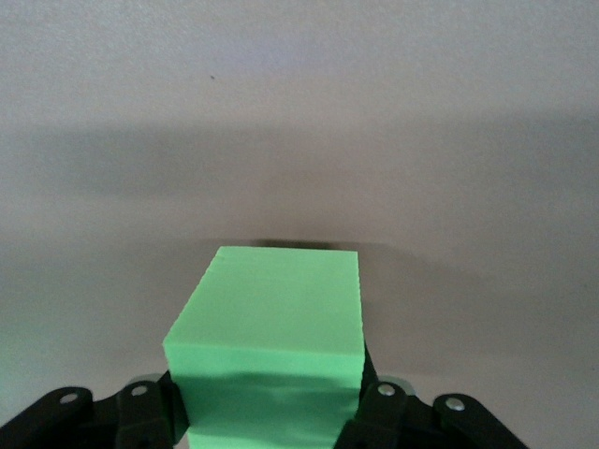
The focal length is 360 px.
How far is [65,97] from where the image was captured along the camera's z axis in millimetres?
156

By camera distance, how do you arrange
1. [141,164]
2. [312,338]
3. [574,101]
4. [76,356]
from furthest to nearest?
1. [76,356]
2. [141,164]
3. [574,101]
4. [312,338]

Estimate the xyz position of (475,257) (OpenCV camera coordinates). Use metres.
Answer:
(0.079, 0.013, 0.164)

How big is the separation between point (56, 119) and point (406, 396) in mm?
180

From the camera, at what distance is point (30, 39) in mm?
147

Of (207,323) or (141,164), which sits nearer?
(207,323)

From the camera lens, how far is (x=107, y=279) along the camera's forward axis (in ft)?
0.634

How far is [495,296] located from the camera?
17.2cm

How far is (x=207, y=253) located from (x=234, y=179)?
42mm

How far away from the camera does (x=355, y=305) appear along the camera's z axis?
12.8cm

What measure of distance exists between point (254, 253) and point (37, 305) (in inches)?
5.67

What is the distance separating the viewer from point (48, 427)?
9.3 centimetres

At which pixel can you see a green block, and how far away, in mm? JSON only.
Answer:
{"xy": [270, 327], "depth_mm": 117}

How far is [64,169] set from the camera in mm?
170

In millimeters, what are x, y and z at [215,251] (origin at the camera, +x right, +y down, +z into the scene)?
(-43, 11, 178)

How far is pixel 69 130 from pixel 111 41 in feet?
0.148

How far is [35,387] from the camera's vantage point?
23.8cm

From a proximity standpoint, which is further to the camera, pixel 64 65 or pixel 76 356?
pixel 76 356
